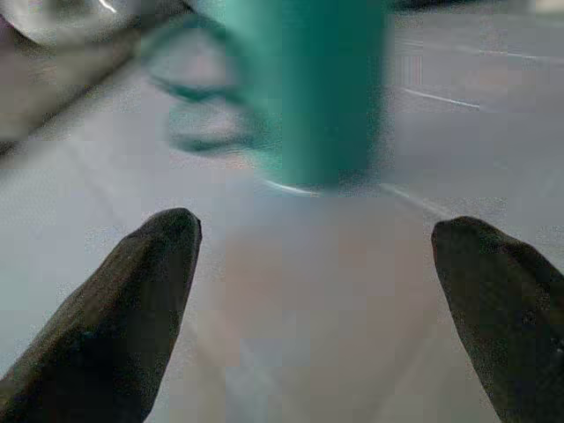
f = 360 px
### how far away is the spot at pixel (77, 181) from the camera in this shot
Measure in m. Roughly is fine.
0.23 m

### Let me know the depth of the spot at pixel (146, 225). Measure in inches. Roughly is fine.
3 in

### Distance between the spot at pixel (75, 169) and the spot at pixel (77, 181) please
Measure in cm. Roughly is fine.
2 cm

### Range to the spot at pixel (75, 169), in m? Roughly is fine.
0.25 m

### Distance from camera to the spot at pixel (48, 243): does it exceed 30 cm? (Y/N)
N

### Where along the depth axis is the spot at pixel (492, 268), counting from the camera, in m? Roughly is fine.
0.07 m

